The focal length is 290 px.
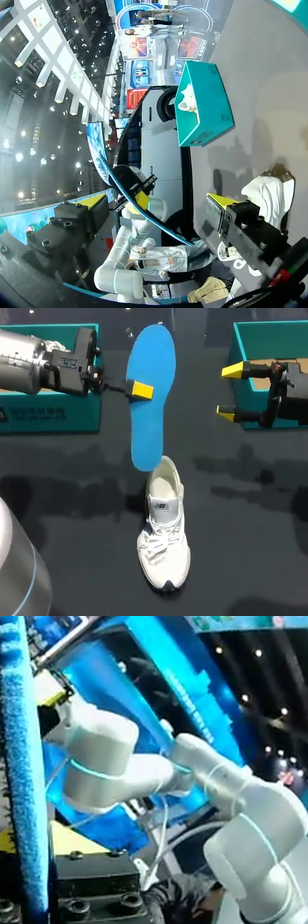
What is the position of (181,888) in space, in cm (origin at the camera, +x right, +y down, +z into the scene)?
(18.8, 63.6, 150.1)

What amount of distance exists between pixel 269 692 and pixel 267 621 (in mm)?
2274

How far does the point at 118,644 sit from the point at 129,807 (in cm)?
157.8

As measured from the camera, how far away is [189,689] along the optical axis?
2.64 metres

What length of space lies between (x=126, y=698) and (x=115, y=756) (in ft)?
6.79

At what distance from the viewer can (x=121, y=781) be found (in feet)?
1.72

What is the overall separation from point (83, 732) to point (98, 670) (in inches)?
79.86

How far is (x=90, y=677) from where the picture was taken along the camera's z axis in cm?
230.2

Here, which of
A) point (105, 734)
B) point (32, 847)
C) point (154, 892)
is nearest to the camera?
point (32, 847)

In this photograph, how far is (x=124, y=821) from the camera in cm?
276.3

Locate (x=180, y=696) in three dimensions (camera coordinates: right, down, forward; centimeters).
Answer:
(25.7, -64.9, 262.8)

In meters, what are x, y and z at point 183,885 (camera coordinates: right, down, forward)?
(0.196, 0.626, 1.516)

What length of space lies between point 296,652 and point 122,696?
4362mm

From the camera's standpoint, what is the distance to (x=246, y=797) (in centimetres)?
53.3

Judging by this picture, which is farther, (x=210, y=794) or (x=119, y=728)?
(x=210, y=794)

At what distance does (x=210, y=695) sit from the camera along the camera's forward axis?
274.3 cm

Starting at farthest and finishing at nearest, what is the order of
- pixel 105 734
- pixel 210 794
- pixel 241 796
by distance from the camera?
pixel 210 794
pixel 241 796
pixel 105 734

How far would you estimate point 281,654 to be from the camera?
5.31 metres

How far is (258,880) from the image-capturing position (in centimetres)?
46.2

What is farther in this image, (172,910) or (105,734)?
(172,910)

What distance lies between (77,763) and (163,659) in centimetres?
218.5

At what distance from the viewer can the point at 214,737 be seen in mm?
2943

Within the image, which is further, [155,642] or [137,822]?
[137,822]
